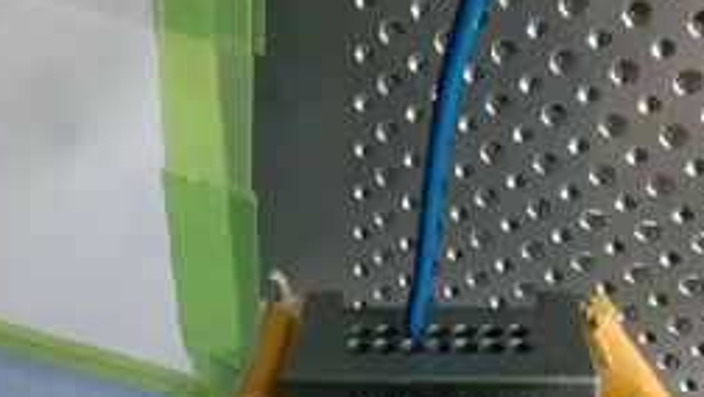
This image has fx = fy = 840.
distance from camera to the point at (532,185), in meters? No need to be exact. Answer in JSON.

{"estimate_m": 0.31}

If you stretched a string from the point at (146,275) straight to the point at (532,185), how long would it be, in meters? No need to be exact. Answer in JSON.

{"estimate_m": 0.20}

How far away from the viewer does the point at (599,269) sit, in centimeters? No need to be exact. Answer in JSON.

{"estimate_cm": 31}

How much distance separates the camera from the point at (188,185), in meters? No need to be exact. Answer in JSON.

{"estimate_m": 0.37}

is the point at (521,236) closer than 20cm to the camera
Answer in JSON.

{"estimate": false}

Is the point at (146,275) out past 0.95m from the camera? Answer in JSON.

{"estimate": false}

